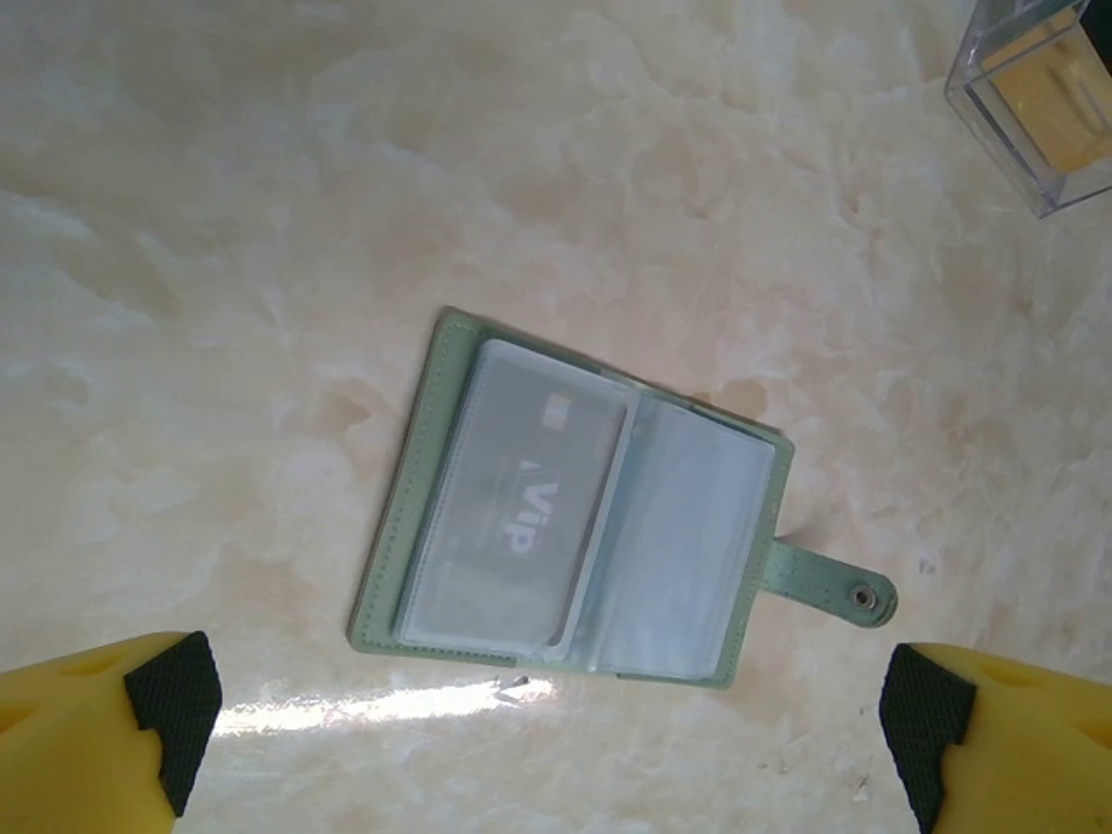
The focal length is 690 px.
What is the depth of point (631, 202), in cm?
23.6
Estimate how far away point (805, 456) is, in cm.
29.2
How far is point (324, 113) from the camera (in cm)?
18.5
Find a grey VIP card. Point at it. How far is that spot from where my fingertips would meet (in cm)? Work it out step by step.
Where the fingertips would meet: at (550, 672), depth ≈ 9.4 cm
Grey VIP card: at (534, 442), depth ≈ 21.7 cm
Forward = object depth - fingertip depth = 21.7 - 9.4 = 12.3 cm
Right of the fingertips ≈ -0.4 cm
Down from the fingertips ≈ -2.8 cm
Total distance = sqrt(forward^2 + right^2 + down^2) = sqrt(12.3^2 + (-0.4)^2 + (-2.8)^2) = 12.6 cm
